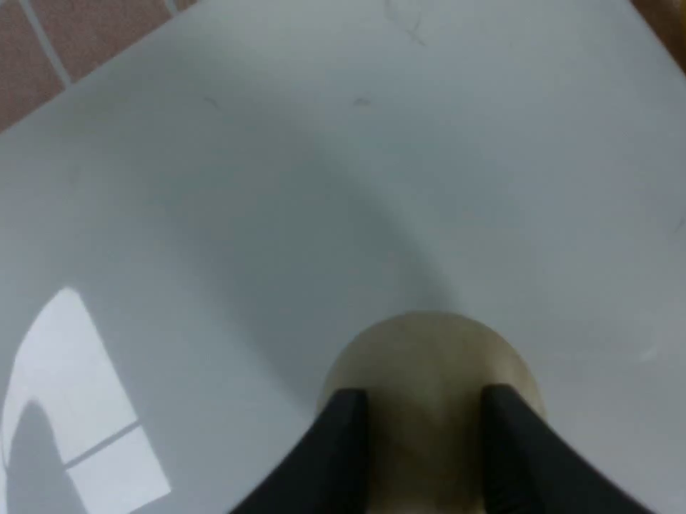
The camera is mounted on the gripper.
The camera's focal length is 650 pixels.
Operator: Which is closer to the camera if you compare pixel column 637, row 51 and pixel column 174, row 110?
(a) pixel column 174, row 110 (b) pixel column 637, row 51
Robot: b
Operator: What's the front-to-back distance from pixel column 589, row 460 to pixel column 6, row 268, relative to the camera?
(a) 13 cm (b) 8 cm (c) 3 cm (d) 4 cm
Robot: d
Operator: Depth to pixel column 468, row 53, please.
(a) 18 cm (b) 8 cm
Robot: a
Operator: Need the closer of pixel column 672, row 203 and pixel column 285, row 241 to the camera.
(a) pixel column 672, row 203 (b) pixel column 285, row 241
Robot: a
